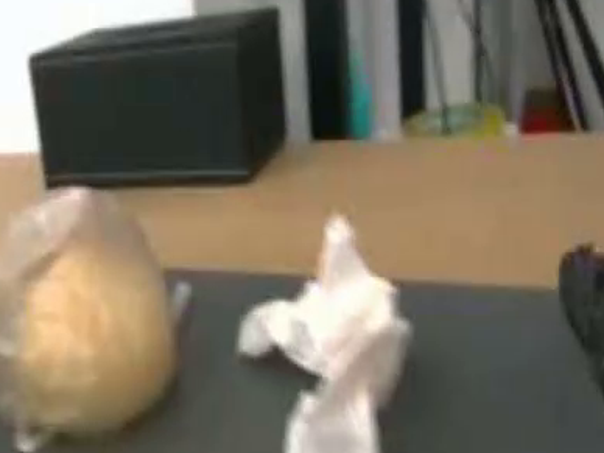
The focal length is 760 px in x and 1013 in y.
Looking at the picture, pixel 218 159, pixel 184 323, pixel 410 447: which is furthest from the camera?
pixel 218 159

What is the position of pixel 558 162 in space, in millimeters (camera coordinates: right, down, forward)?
(178, -33, 576)

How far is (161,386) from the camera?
0.341 m

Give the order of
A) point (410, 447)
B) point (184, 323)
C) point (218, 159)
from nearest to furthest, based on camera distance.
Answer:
point (410, 447)
point (184, 323)
point (218, 159)

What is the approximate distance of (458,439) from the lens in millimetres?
312

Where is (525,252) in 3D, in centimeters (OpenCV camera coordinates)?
(12.3, 1.2, 45.5)

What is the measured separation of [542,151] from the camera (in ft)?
1.965

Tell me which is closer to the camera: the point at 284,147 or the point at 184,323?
the point at 184,323

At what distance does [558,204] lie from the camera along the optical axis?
515 mm

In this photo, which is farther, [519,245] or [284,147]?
[284,147]

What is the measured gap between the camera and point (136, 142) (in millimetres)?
625

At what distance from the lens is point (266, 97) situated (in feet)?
2.156

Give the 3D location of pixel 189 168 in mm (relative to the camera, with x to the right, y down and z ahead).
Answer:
(-93, -35, 617)

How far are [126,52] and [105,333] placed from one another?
0.320 metres

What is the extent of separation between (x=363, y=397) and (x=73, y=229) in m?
0.140

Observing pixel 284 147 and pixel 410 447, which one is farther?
pixel 284 147

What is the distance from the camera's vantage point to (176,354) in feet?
1.249

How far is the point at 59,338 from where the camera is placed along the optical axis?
1.014 ft

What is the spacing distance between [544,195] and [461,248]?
8.8cm

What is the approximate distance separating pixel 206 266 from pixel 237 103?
15.5 centimetres

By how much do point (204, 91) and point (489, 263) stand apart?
0.249 meters

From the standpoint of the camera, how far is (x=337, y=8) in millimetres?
840

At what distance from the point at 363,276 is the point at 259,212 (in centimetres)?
24.0
